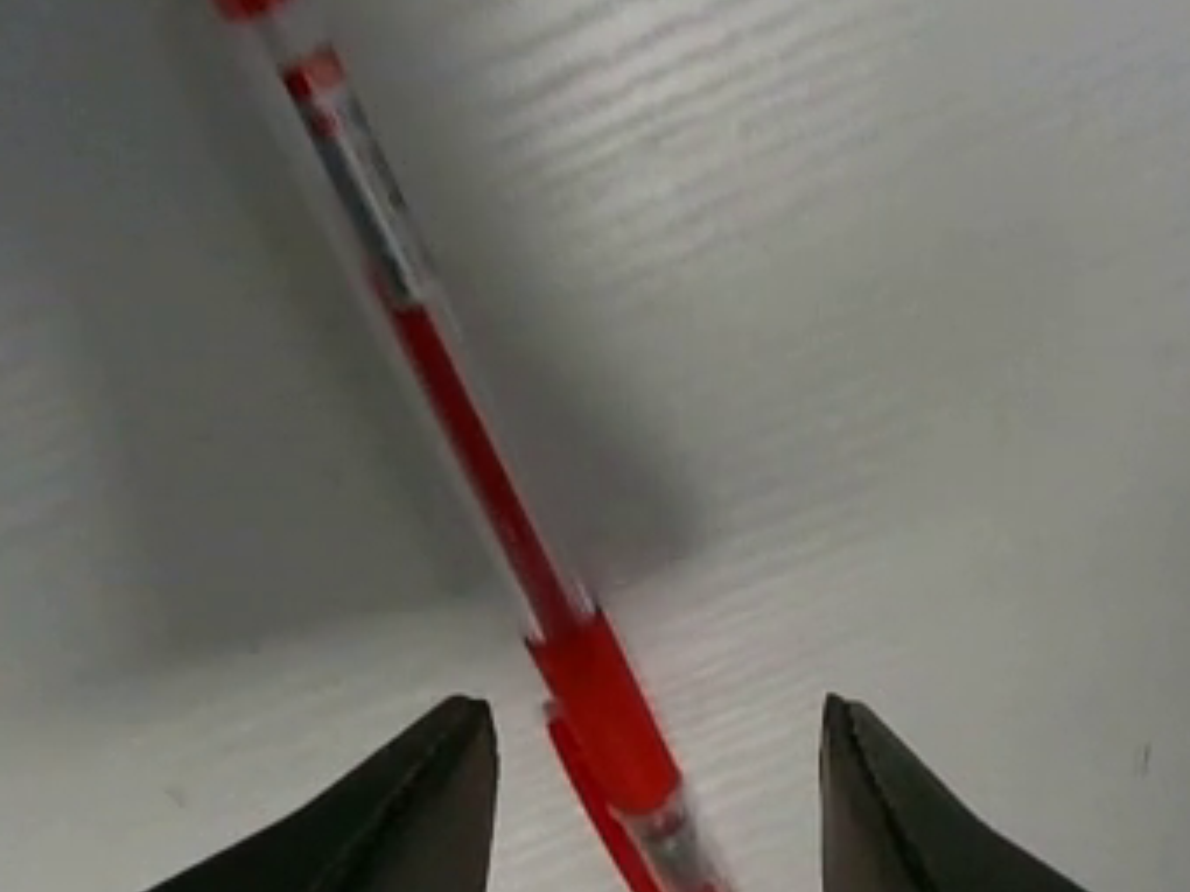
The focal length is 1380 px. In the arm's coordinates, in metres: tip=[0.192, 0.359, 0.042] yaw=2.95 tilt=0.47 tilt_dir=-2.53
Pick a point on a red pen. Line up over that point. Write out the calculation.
Red pen: at (614, 750)
Spot straight below the gripper: (594, 610)
Error right in the image ≈ 0.002 m
Error up in the image ≈ -0.021 m
Image right, in the arm's axes = (cos(yaw), sin(yaw)) = (cos(2.95), sin(2.95)) = (-0.982, 0.190)
Image up, in the arm's axes = (-sin(yaw), cos(yaw)) = (-0.190, -0.982)
Move = error right × image right + error up × image up = 0.002 × (-0.982, 0.190) + (-0.021) × (-0.190, -0.982) = (0.002, 0.021) m
Goal = tip + move = (0.192, 0.359) + (0.002, 0.021) = (0.194, 0.380) m
Distance to move = √(0.002² + 0.021²) = 0.021 m
Already lined up (within 0.02 m)? 0.021 ≥ 0.02, so no
